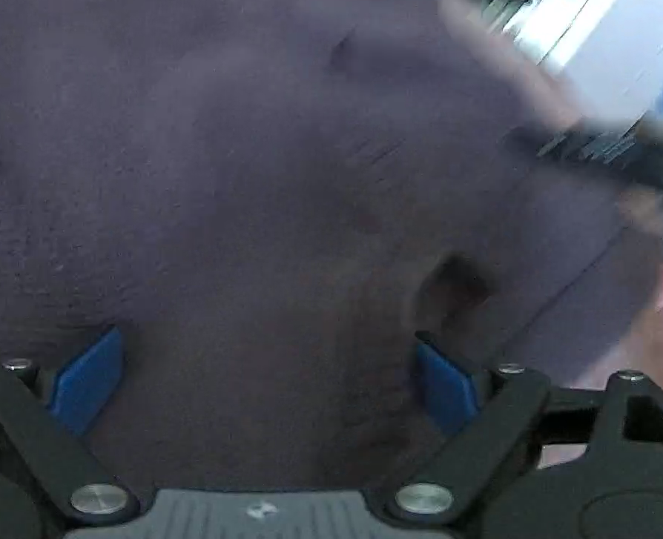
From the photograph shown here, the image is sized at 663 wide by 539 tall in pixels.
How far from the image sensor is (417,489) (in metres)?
0.070

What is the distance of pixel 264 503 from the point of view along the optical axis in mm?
65

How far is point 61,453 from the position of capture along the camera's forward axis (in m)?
0.071

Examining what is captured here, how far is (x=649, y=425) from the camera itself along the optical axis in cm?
8.4

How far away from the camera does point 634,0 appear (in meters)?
2.413

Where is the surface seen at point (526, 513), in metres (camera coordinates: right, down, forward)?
(0.026, 0.031, 0.062)

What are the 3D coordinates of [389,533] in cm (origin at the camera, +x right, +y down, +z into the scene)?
(0.8, 3.2, 6.1)

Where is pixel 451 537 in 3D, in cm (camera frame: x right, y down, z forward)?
(1.5, 3.3, 6.1)

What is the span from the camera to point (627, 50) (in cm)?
253.4

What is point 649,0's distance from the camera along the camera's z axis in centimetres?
233.0

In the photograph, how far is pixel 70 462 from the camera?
0.070m

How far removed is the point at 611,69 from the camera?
2.651 m
